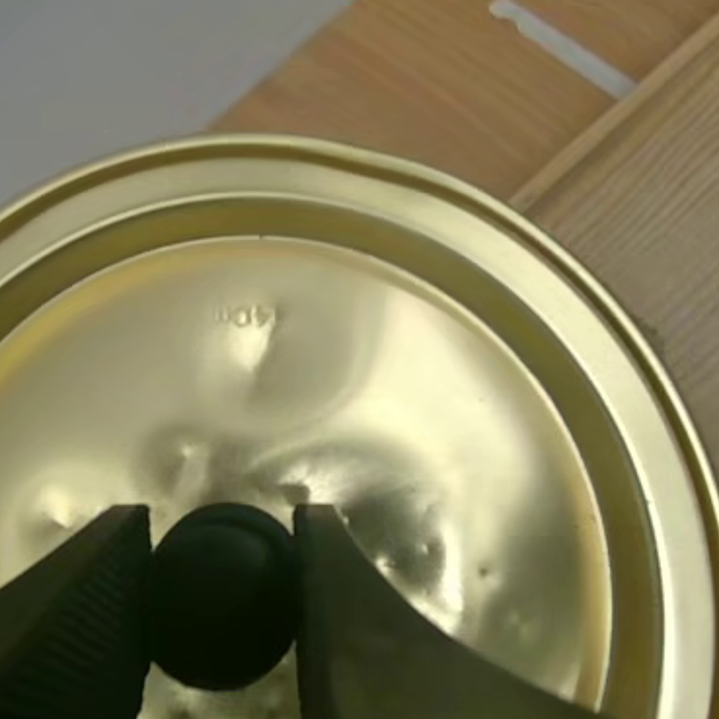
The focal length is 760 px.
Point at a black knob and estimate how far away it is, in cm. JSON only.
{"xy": [223, 612], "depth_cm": 11.7}
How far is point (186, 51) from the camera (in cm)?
40.3
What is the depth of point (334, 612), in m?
0.082
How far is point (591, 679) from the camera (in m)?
0.133
